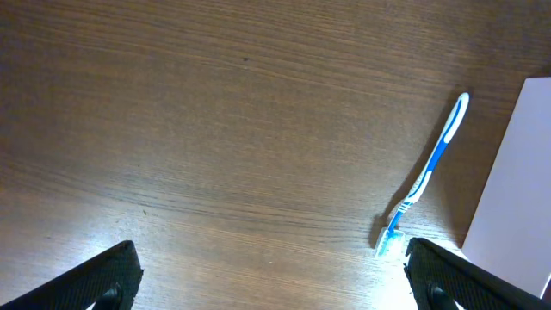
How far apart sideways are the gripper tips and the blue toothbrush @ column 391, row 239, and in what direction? right: 0.124 m
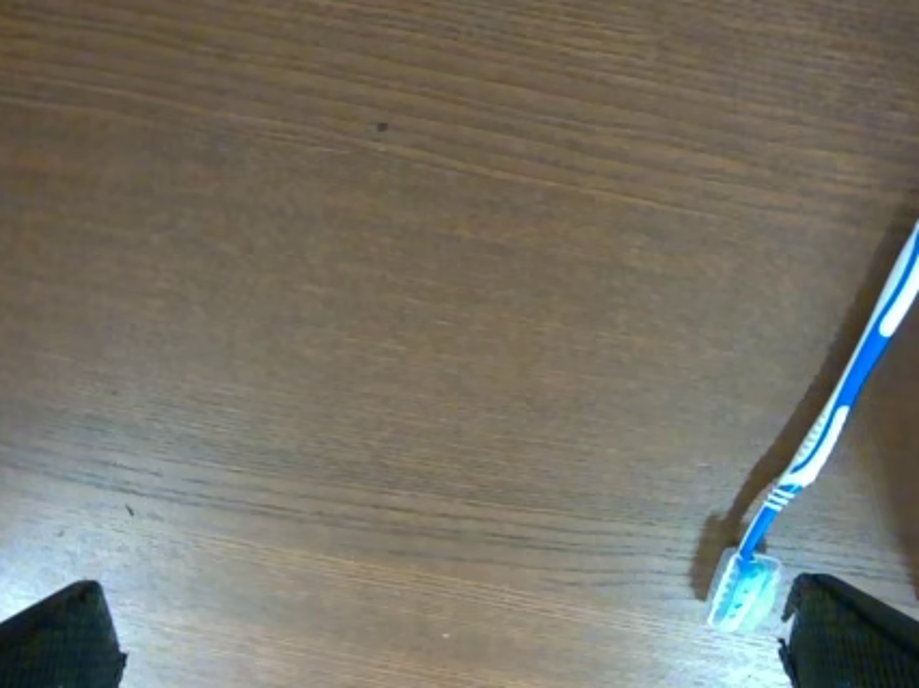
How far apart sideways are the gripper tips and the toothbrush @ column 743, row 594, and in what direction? right: 0.123 m
